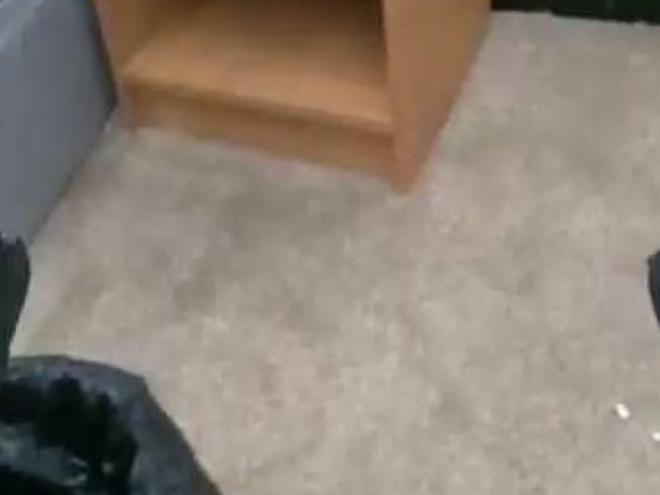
Query: Not the pixel distance, the real one: how far is pixel column 377, row 423 from pixel column 360, row 480? Use cm. No need to be exact.
Result: 5
Query: Estimate how far from the lens pixel column 60, row 135 is. Use cm. No need to be exact.
Result: 92
Query: Depth difference? pixel column 561, row 140 vs. pixel column 377, row 423. Use cm. No need to be exact.
Result: 20
